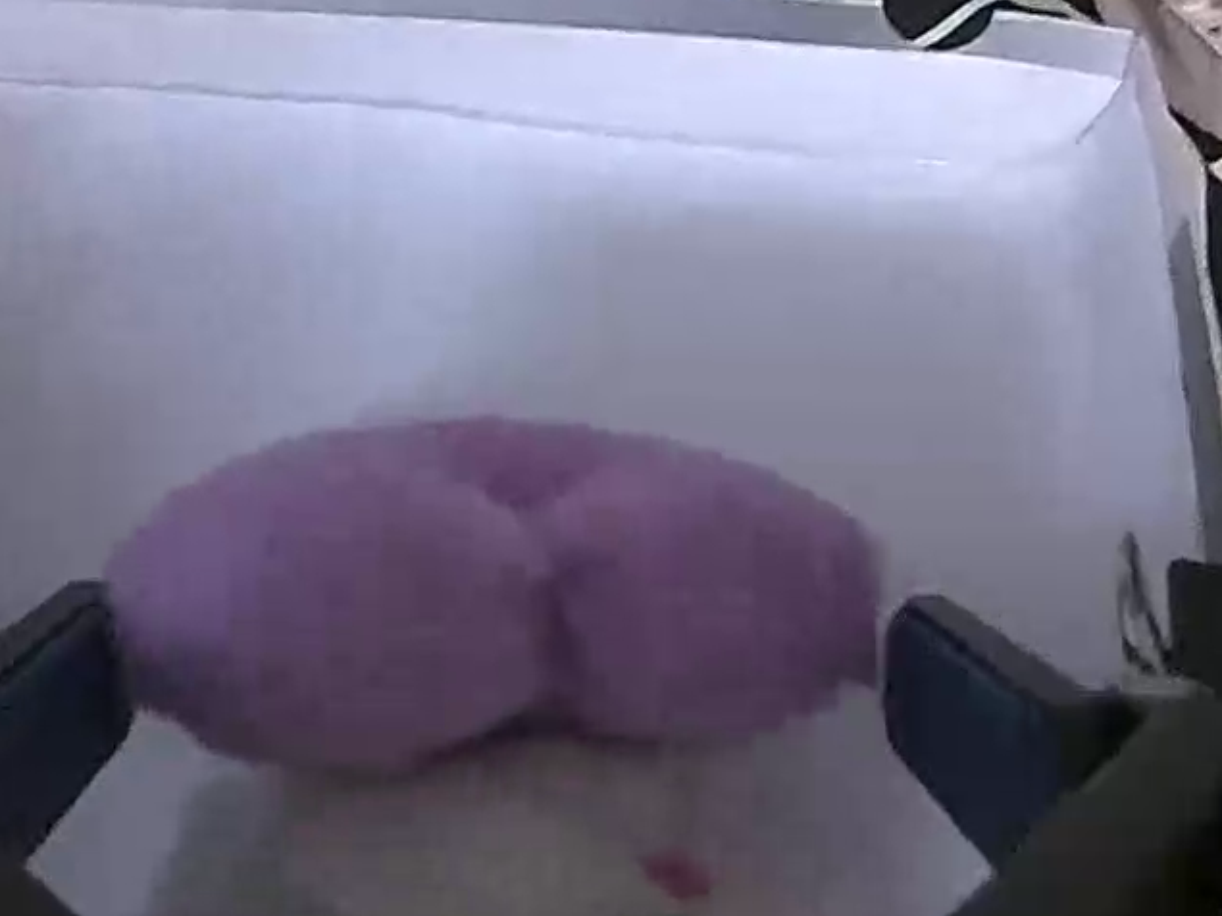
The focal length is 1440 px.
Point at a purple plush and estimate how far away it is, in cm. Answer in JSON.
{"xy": [370, 595], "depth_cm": 12.5}
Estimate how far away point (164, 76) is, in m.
0.282
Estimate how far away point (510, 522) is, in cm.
13.7
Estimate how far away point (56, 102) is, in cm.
28.6
